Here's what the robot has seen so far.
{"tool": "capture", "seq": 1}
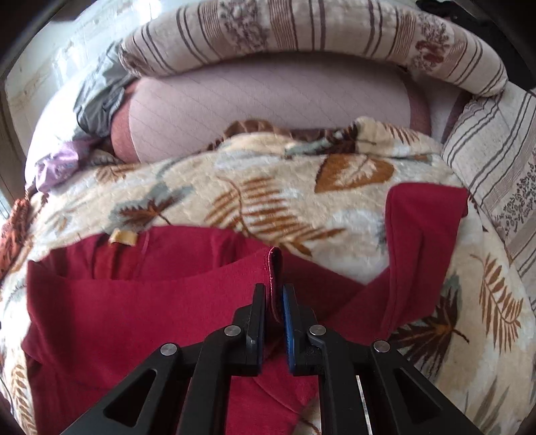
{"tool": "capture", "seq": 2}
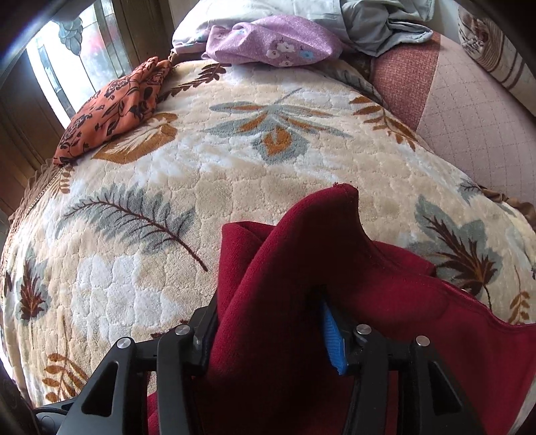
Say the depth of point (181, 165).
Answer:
By my estimate, point (181, 165) is 18.6 cm from the camera.
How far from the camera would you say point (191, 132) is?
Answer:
Relative to the camera, point (191, 132) sits at a depth of 21.3 cm.
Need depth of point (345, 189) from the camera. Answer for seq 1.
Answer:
Point (345, 189) lies at roughly 27.3 cm from the camera.
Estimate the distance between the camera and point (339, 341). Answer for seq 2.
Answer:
The image puts point (339, 341) at a depth of 7.2 cm.
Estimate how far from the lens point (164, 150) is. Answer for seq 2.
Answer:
Point (164, 150) has a depth from the camera of 20.1 cm.
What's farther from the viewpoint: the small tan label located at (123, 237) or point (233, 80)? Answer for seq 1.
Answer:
Comparing point (233, 80) and the small tan label located at (123, 237), the more distant object is point (233, 80).
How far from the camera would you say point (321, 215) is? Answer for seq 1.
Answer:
The depth of point (321, 215) is 24.2 cm.
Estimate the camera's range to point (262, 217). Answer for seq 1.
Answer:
Point (262, 217) sits 24.3 cm from the camera.
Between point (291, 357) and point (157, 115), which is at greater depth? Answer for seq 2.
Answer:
From the camera's viewpoint, the farther of point (291, 357) and point (157, 115) is point (157, 115).
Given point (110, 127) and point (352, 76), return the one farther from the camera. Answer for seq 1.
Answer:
Comparing point (110, 127) with point (352, 76), the object at greater depth is point (110, 127).
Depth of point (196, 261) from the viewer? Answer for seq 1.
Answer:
The distance from the camera to point (196, 261) comes out to 19.8 cm.
